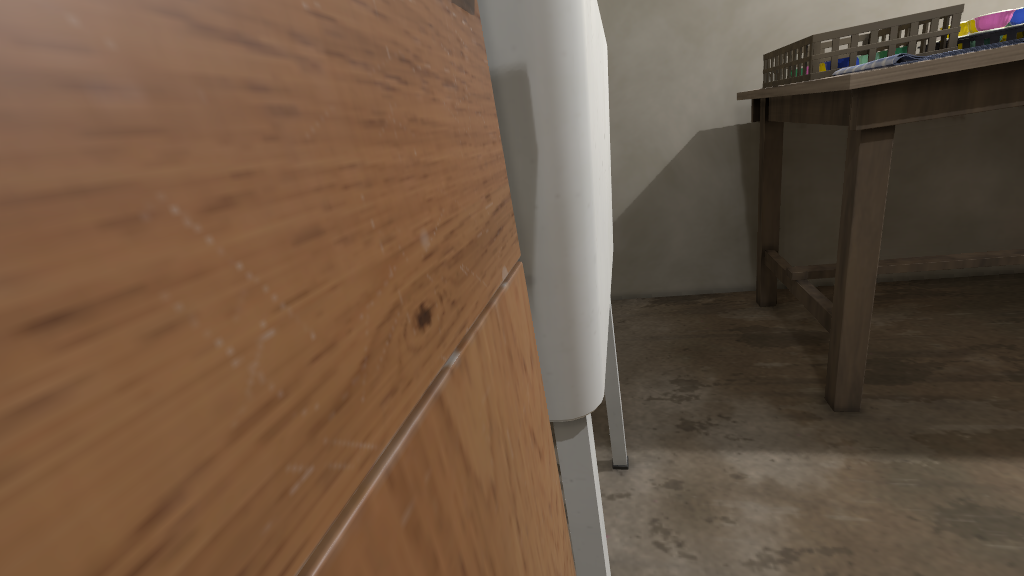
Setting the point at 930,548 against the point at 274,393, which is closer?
the point at 274,393

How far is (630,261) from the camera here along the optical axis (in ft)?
5.902

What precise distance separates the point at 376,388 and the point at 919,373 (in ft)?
4.889

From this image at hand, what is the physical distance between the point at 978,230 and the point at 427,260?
212.0 cm

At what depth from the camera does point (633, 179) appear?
1676 millimetres

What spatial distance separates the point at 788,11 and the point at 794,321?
1006mm

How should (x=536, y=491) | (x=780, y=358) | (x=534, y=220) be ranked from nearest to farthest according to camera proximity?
(x=536, y=491) < (x=534, y=220) < (x=780, y=358)

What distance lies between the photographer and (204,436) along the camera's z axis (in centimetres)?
6.6

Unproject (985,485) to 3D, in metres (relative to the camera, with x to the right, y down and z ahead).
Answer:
(0.878, 0.366, 0.797)

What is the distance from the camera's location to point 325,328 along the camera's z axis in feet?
0.304

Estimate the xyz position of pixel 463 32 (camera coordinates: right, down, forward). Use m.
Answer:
(-0.022, -0.113, 0.191)

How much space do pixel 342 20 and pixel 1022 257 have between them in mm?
1668

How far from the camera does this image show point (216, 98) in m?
0.072

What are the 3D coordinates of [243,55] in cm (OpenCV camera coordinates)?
(-4.9, -4.2, 7.8)

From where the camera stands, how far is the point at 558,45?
251 millimetres

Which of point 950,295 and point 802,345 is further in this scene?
point 950,295

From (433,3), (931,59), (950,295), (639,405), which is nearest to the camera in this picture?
(433,3)

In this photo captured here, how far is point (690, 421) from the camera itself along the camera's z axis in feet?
3.574

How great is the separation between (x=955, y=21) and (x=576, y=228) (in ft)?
3.691

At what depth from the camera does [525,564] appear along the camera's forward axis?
220 mm

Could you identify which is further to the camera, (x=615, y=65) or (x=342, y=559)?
(x=615, y=65)

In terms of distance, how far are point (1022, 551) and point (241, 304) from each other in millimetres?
1133

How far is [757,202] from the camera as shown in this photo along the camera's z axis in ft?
5.268
